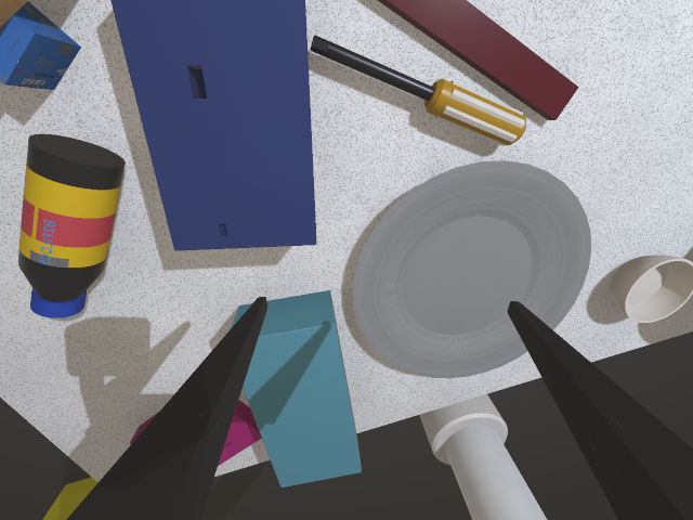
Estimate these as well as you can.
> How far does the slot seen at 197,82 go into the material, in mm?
13 mm
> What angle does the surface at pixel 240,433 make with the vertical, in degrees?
90 deg
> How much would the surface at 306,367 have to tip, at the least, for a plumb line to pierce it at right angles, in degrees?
0 deg
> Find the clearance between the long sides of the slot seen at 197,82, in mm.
7 mm
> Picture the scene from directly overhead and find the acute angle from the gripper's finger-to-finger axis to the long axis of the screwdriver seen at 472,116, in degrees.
19 deg
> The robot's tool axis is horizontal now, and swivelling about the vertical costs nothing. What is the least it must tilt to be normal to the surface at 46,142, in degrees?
0 deg
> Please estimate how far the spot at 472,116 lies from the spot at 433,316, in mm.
174 mm
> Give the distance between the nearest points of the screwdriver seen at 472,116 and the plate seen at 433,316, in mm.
10 mm
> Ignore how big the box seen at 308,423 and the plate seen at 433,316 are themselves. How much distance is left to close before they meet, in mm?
17 mm
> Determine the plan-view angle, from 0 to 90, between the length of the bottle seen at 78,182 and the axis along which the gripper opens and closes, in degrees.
65 deg
